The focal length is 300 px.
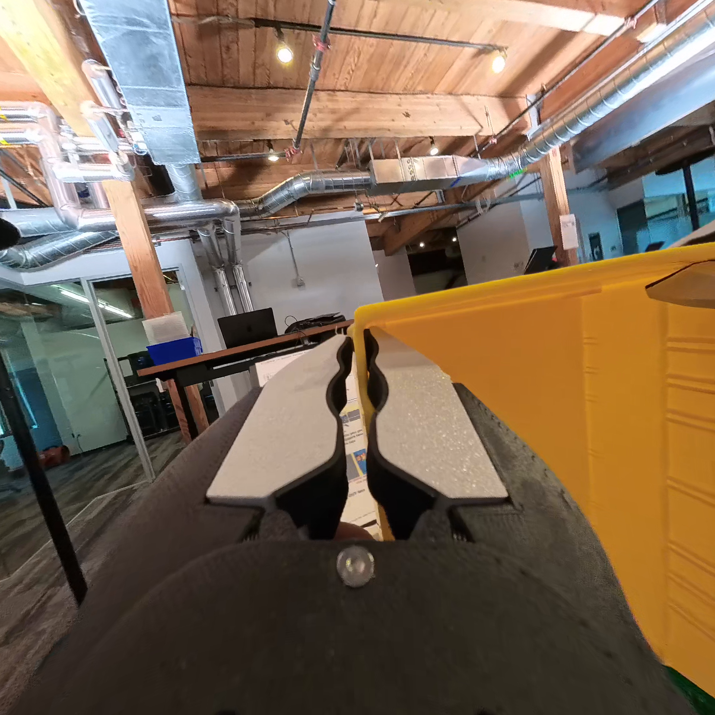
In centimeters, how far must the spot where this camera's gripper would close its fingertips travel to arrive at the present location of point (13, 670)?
246.9

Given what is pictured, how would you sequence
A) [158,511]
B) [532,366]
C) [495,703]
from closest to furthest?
[495,703] → [158,511] → [532,366]

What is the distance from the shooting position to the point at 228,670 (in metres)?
0.039

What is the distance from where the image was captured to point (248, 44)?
231.8 cm

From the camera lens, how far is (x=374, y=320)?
0.125m

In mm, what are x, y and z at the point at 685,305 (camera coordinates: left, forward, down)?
(-169, 155, -27)

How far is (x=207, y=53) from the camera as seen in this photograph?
2308mm

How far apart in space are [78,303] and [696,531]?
15.358 feet

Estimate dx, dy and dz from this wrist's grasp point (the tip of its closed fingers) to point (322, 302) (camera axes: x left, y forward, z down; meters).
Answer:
(0.563, 4.703, -0.877)

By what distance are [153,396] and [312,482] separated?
5.523 metres

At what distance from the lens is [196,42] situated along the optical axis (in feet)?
7.274

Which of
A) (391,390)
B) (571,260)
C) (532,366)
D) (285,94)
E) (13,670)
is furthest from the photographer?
(571,260)

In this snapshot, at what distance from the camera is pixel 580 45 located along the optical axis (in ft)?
10.451

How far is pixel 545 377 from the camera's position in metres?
0.219

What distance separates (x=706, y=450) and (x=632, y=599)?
11.7cm

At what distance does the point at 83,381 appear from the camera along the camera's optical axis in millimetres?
4240

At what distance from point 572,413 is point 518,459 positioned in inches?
7.52

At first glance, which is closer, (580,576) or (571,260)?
(580,576)

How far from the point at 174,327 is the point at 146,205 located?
1.829 m

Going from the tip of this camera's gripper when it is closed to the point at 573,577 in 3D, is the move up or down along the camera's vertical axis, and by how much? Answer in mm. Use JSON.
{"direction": "down", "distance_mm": 48}

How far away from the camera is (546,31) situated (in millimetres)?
2891

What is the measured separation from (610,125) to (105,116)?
4.952 metres

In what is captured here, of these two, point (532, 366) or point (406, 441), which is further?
point (532, 366)

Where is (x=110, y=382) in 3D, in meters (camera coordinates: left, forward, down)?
(3.533, 4.296, 0.355)

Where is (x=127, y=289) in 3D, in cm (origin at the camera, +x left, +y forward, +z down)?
(277.8, 363.0, -81.8)

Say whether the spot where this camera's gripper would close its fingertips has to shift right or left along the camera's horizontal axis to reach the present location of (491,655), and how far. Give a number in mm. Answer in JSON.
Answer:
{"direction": "right", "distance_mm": 18}
